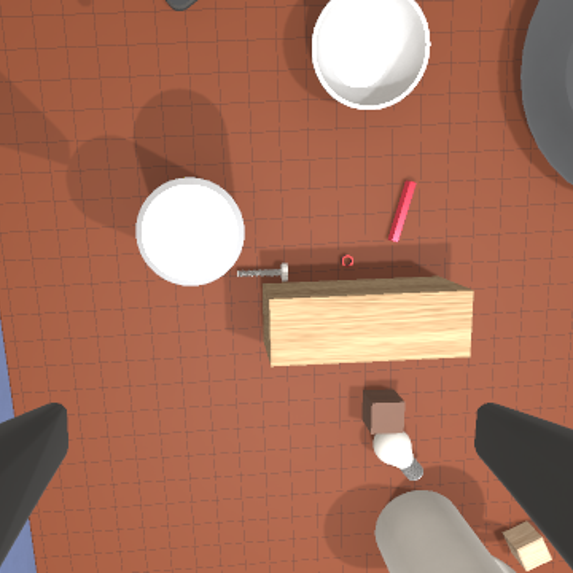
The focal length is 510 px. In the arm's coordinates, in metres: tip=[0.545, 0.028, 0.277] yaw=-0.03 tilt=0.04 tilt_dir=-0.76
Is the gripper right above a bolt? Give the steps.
Bolt: at (266, 272)
Spot straight below the gripper: (235, 262)
Error right in the picture ~ 0.025 m
Error up in the picture ~ -0.007 m
Picture right, in the arm's axes = (cos(yaw), sin(yaw)) = (cos(-0.03), sin(-0.03)) = (1.000, -0.030)
Picture up, in the arm's axes = (-sin(yaw), cos(yaw)) = (0.030, 1.000)
Move = error right * picture right + error up * picture up = 0.025 * (1.000, -0.030) + (-0.007) * (0.030, 1.000) = (0.025, -0.008) m
Goal = tip + move = (0.545, 0.028) + (0.025, -0.008) = (0.570, 0.020) m
Distance to move = sqrt(0.025**2 + (-0.008)**2) = 0.026 m
Lined up (within 0.02 m)? 0.026 >= 0.02, so no
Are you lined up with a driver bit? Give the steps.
Driver bit: at (401, 210)
Spot straight below the gripper: (235, 262)
Error right in the picture ~ 0.138 m
Error up in the picture ~ 0.045 m
Picture right, in the arm's axes = (cos(yaw), sin(yaw)) = (cos(-0.03), sin(-0.03)) = (1.000, -0.030)
Picture up, in the arm's axes = (-sin(yaw), cos(yaw)) = (0.030, 1.000)
Move = error right * picture right + error up * picture up = 0.138 * (1.000, -0.030) + 0.045 * (0.030, 1.000) = (0.139, 0.041) m
Goal = tip + move = (0.545, 0.028) + (0.139, 0.041) = (0.684, 0.069) m
Distance to move = sqrt(0.139**2 + 0.041**2) = 0.145 m
Lined up (within 0.02 m)? 0.145 >= 0.02, so no
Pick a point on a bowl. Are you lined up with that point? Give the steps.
Bowl: at (370, 51)
Spot straight below the gripper: (235, 262)
Error right in the picture ~ 0.105 m
Error up in the picture ~ 0.169 m
Picture right, in the arm's axes = (cos(yaw), sin(yaw)) = (cos(-0.03), sin(-0.03)) = (1.000, -0.030)
Picture up, in the arm's axes = (-sin(yaw), cos(yaw)) = (0.030, 1.000)
Move = error right * picture right + error up * picture up = 0.105 * (1.000, -0.030) + 0.169 * (0.030, 1.000) = (0.110, 0.166) m
Goal = tip + move = (0.545, 0.028) + (0.110, 0.166) = (0.655, 0.194) m
Distance to move = sqrt(0.110**2 + 0.166**2) = 0.199 m
Lined up (within 0.02 m)? 0.199 >= 0.02, so no
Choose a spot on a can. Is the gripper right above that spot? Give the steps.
Can: at (190, 231)
Spot straight below the gripper: (235, 262)
Error right in the picture ~ -0.032 m
Error up in the picture ~ 0.036 m
Picture right, in the arm's axes = (cos(yaw), sin(yaw)) = (cos(-0.03), sin(-0.03)) = (1.000, -0.030)
Picture up, in the arm's axes = (-sin(yaw), cos(yaw)) = (0.030, 1.000)
Move = error right * picture right + error up * picture up = -0.032 * (1.000, -0.030) + 0.036 * (0.030, 1.000) = (-0.031, 0.037) m
Goal = tip + move = (0.545, 0.028) + (-0.031, 0.037) = (0.514, 0.065) m
Distance to move = sqrt((-0.031)**2 + 0.037**2) = 0.048 m
Lined up (within 0.02 m)? 0.048 >= 0.02, so no
